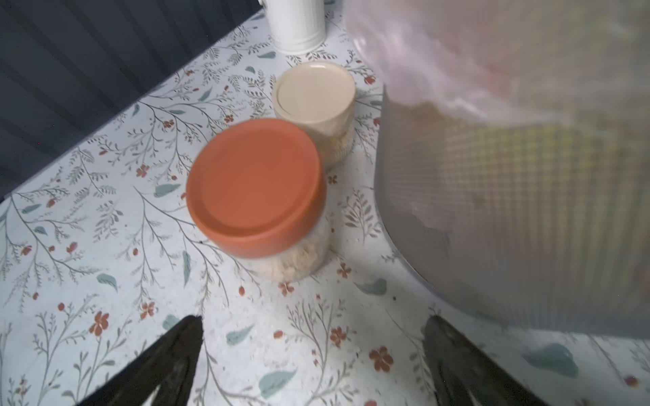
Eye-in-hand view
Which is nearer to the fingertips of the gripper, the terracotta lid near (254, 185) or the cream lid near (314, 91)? terracotta lid
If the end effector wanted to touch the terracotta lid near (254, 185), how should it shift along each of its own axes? 34 mm left / 39 mm up / 51 mm forward
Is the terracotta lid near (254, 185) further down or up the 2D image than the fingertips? up
